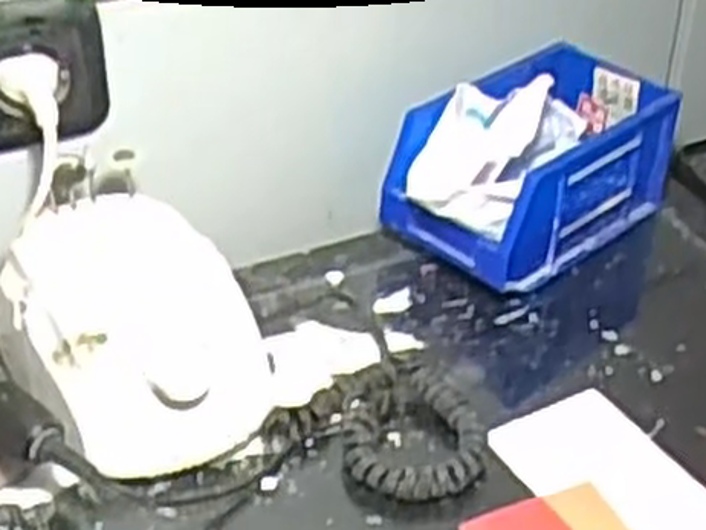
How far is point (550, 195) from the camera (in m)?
0.717
